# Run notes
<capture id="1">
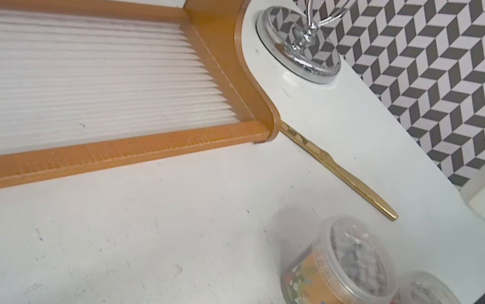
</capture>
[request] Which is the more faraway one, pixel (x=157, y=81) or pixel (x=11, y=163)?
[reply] pixel (x=157, y=81)
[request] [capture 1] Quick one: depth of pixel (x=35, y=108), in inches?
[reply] 11.4in
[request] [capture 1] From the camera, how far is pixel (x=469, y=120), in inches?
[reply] 26.3in
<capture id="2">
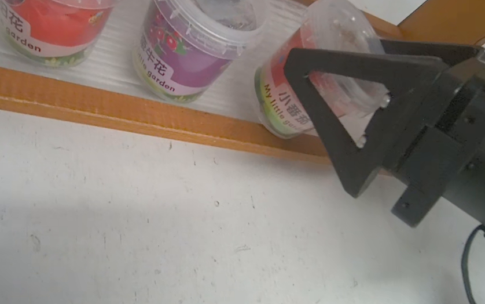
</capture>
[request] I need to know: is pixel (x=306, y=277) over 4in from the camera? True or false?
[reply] true
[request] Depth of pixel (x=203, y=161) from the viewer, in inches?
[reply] 10.5in
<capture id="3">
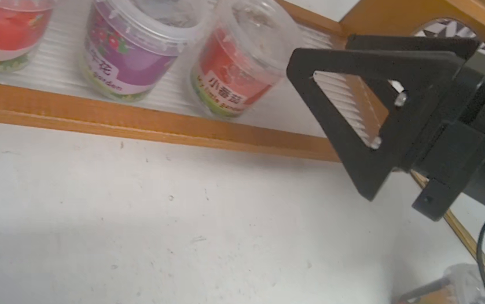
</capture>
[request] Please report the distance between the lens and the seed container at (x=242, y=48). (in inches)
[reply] 10.0in
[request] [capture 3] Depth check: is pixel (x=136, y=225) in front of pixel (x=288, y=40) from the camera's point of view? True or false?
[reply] true
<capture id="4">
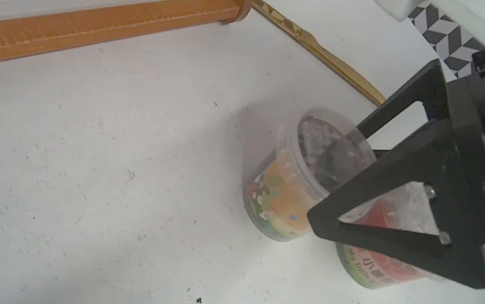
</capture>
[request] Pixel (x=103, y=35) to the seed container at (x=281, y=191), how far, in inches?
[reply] 6.0in
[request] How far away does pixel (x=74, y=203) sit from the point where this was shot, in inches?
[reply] 8.1in
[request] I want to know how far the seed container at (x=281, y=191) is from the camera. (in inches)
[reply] 9.6in
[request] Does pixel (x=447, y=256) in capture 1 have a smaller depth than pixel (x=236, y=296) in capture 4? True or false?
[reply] false
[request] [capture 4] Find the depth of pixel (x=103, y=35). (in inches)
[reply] 10.0in
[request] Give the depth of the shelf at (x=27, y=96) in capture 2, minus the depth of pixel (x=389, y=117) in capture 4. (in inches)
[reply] -3.0in
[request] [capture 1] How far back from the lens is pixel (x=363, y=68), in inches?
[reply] 30.3in
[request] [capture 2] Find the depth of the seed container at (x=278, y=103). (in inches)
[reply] 10.5in
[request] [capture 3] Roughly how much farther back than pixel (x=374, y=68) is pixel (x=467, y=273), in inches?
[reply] 5.4in
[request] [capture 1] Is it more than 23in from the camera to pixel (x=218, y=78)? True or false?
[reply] false
